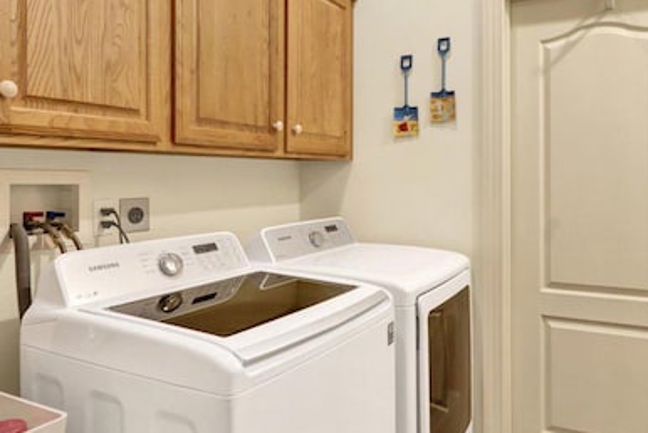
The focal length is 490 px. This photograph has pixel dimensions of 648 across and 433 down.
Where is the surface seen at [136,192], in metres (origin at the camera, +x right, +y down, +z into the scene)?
(-0.61, -0.09, 1.73)

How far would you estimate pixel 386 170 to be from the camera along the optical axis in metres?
2.20

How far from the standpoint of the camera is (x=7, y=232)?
1406mm

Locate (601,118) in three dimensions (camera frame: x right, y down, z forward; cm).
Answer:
(108, -38, 176)

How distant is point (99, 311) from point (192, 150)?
550mm

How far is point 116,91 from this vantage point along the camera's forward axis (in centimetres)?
128

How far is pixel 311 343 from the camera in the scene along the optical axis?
1.07m

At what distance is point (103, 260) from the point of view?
133cm

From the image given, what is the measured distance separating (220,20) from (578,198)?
1.47 meters

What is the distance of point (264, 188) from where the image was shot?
7.35ft

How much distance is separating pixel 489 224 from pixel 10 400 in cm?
157

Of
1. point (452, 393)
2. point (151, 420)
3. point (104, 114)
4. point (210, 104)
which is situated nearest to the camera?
point (151, 420)

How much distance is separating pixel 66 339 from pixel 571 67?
186 cm

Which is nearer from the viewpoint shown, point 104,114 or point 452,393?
point 104,114

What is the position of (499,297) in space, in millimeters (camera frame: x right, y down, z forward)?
(721, 329, 1974)

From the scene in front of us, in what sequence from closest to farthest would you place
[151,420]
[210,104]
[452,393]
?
1. [151,420]
2. [210,104]
3. [452,393]

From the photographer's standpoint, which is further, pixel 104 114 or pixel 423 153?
pixel 423 153

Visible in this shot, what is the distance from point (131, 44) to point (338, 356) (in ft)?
3.06

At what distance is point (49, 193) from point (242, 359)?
92 centimetres

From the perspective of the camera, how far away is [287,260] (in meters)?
1.77

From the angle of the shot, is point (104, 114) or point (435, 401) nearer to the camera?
point (104, 114)

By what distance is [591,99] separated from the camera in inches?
70.1

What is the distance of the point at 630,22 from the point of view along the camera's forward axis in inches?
66.2
